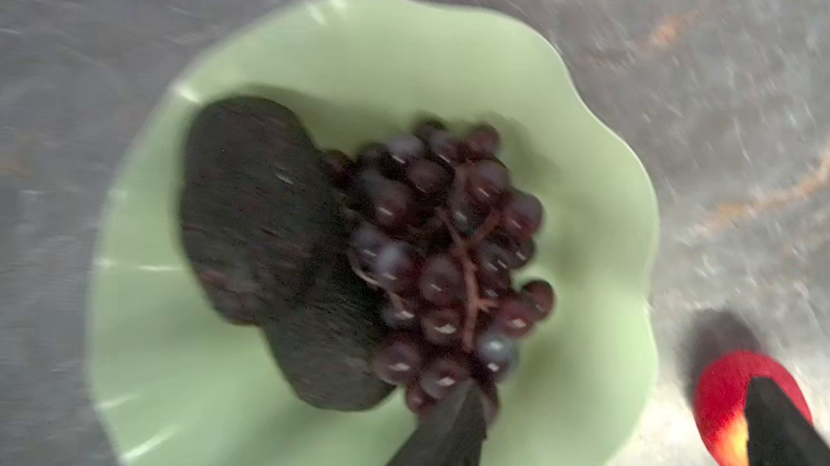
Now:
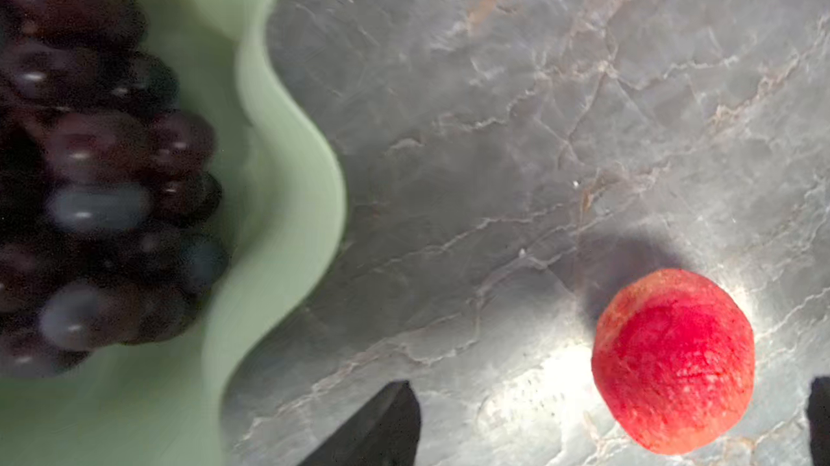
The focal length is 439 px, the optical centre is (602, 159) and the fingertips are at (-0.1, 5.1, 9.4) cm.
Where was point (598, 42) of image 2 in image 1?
[799, 266]
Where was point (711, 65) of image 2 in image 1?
out of view
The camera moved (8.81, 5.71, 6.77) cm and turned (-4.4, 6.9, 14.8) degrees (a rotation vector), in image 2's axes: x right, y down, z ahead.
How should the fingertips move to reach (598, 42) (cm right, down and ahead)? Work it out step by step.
In image 1: (799, 266)
Lens distortion: small
Without the rotation = (799, 266) rotated by (4.4, -6.9, -14.8) degrees = (752, 183)
Parallax in x = 752 - 598 = 154 px
Pixels from centre = 752 - 602 = 150 px
Depth = (focal length * move right - pixels from centre * move ahead) / parallax = (439 * 8.81 - 150 * 6.77) / 154 = (3867.59 - 1015.5) / 154 = 2852.09 / 154 = 18.5 cm
Right of the camera ~ -0.2 cm
Down from the camera ~ -4.6 cm
Offset = (right, down, depth) - fingertips = (-0.2, -4.6, 18.5) - (-0.1, 5.1, 9.4) = (-0.1, -9.7, 9.1) cm
Between the fingers? no
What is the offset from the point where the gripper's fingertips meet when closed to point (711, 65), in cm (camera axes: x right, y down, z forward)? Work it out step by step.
In image 1: out of view, so can't triangulate
Estimated depth ~ 19.2 cm
Right of the camera ~ 4.8 cm
Down from the camera ~ -3.8 cm
Offset = (right, down, depth) - fingertips = (4.8, -3.8, 19.2) - (-0.1, 5.1, 9.4) = (4.9, -8.9, 9.8) cm
Between the fingers? no
